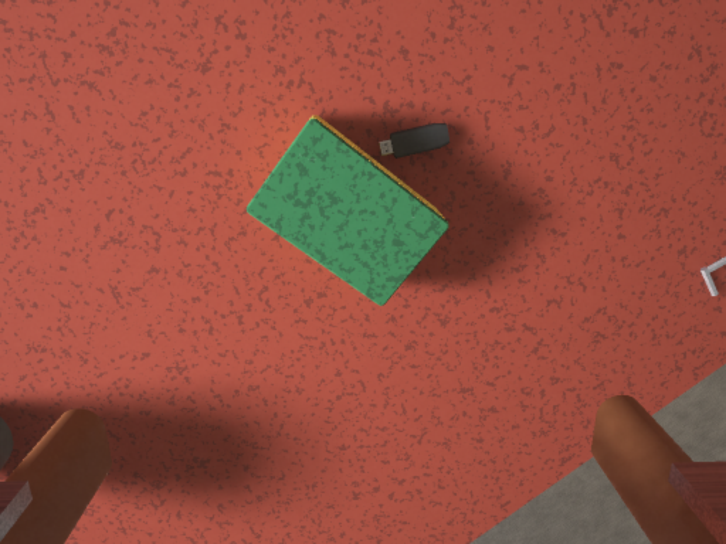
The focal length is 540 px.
Of pixel 644,250 and the sponge at pixel 348,211, which sits deeper in the scene? Reply in plain English.

Pixel 644,250, I'd say.

Of the plug at pixel 416,140 and pixel 592,398, which sits deeper in the scene? Reply in plain English.

Pixel 592,398, I'd say.

Of pixel 574,517 and pixel 502,386, which sits deeper in the scene? Reply in plain English.

Pixel 574,517, I'd say.

Of pixel 540,167 and pixel 387,483, which sits deeper in the scene? Reply in plain English.

Pixel 387,483, I'd say.

i need the depth for pixel 441,370
Reply in plain English.

It's roughly 36.1 cm from the lens.

